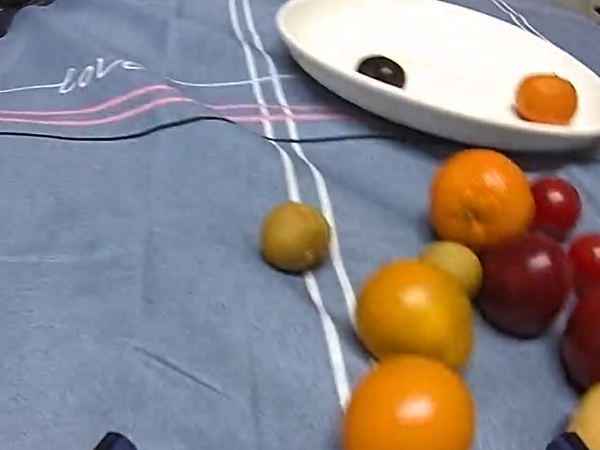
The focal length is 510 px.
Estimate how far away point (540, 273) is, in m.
0.17
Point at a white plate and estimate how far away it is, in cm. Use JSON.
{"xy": [464, 63], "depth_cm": 37.6}
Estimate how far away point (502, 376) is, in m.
0.17
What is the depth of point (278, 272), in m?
0.19
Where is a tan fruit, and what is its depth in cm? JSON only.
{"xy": [295, 231], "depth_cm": 18.7}
